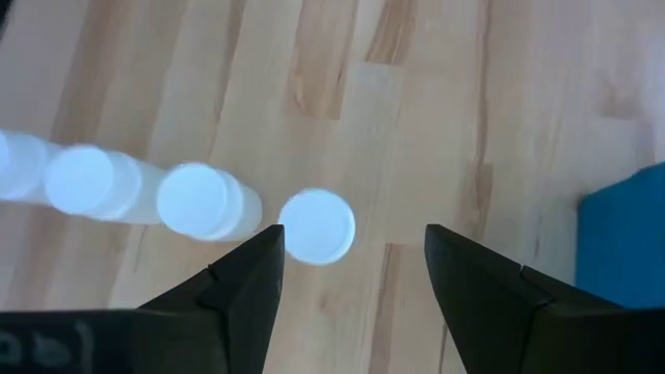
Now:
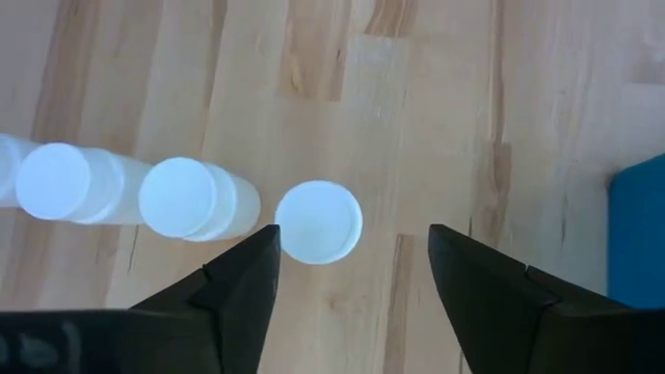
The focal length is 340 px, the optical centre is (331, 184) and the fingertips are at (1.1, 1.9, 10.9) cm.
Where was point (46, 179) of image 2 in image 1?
[73, 177]
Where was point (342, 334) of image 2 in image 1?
[331, 332]
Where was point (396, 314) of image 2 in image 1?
[383, 316]
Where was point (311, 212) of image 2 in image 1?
[311, 217]
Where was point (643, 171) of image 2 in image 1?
[610, 195]
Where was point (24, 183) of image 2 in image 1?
[53, 181]
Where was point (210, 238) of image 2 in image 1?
[217, 238]
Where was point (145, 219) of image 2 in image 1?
[162, 218]
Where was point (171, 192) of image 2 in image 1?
[187, 194]
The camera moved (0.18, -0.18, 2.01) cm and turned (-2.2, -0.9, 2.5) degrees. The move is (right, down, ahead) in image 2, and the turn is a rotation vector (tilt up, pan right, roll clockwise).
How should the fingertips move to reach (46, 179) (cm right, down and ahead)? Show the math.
In image 1: (73, 177)
Lens distortion: small
Corrected for the turn = (73, 177) rotated by (2.2, 0.9, -2.5) degrees = (81, 175)
Parallax in x = 81 - 46 = 35 px
Pixels from centre = 81 - 331 = -250 px
Depth = (focal length · move right - pixels from centre · move ahead) / parallax = (340 · 0.18 - (-250) · 2.01) / 35 = (61.2 - (-502.5)) / 35 = 563.7 / 35 = 16.1 cm
Right of the camera ≈ -13.7 cm
Down from the camera ≈ -0.2 cm
Offset = (right, down, depth) - fingertips = (-13.7, -0.2, 16.1) - (1.1, 1.9, 10.9) = (-14.8, -2.1, 5.2) cm
Between the fingers? no
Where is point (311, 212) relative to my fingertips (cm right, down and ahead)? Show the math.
In image 1: (311, 217)
Lens distortion: small
Corrected for the turn = (311, 217) rotated by (2.2, 0.9, -2.5) degrees = (318, 205)
Parallax in x = 318 - 311 = 7 px, too small to triangulate
Depth by eye ≈ 14.5 cm
Right of the camera = (x - centre x) · depth / focal length = (311 - 331) · 14.5 / 340 = -0.9 cm
Down from the camera = (y - centre y) · depth / focal length = (212 - 184) · 14.5 / 340 = 1.2 cm
Offset = (right, down, depth) - fingertips = (-0.9, 1.2, 14.5) - (1.1, 1.9, 10.9) = (-2.0, -0.7, 3.6) cm
Between the fingers? no
